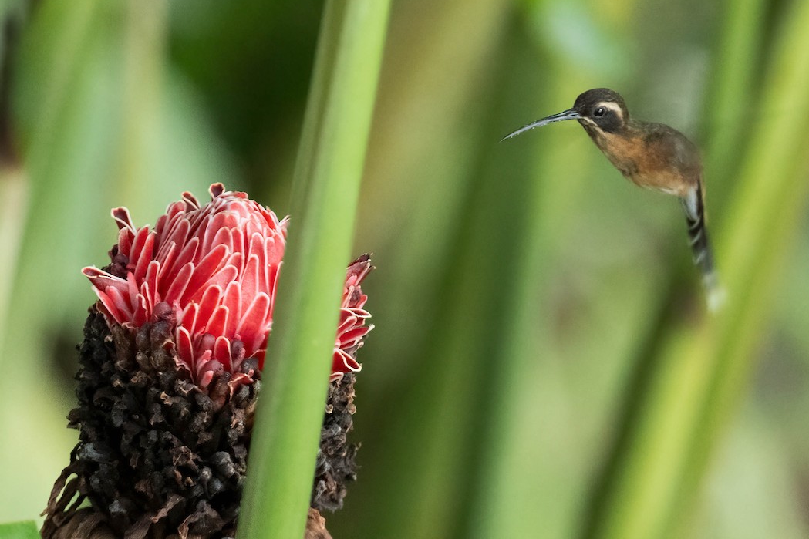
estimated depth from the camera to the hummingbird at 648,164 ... 0.511 metres.
